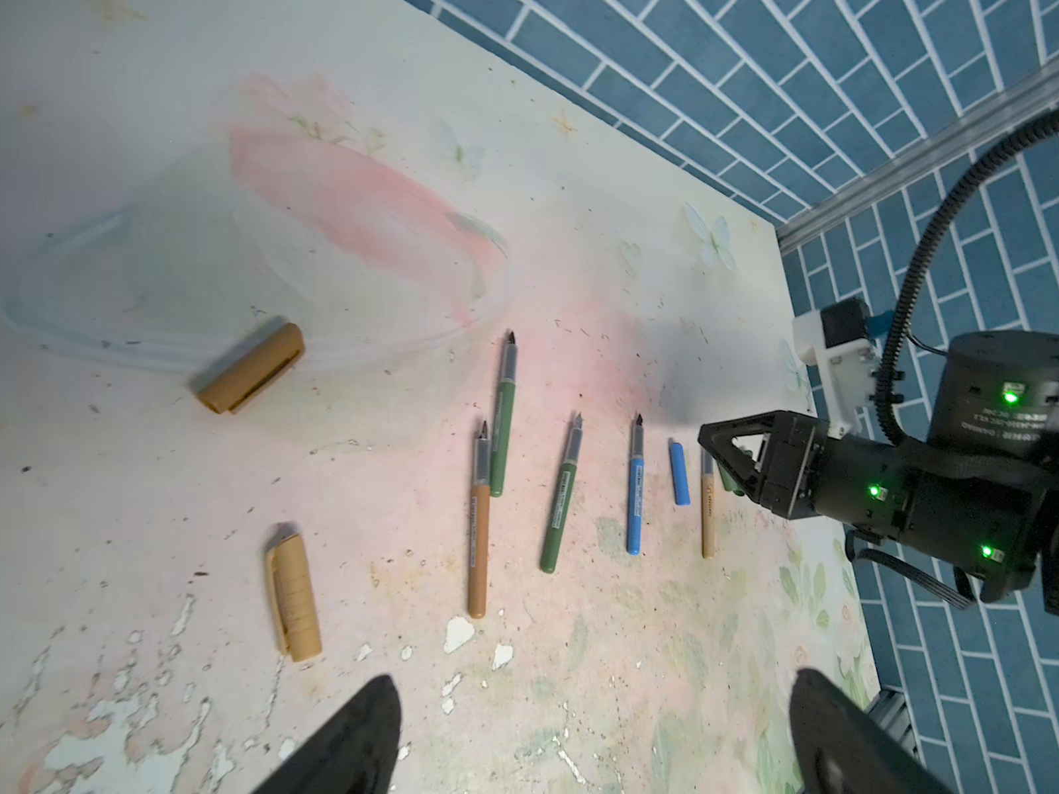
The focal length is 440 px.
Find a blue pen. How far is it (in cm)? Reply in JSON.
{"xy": [638, 428], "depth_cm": 41.7}
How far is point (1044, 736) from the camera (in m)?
0.555
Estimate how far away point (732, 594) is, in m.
0.461
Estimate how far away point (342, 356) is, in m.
0.266
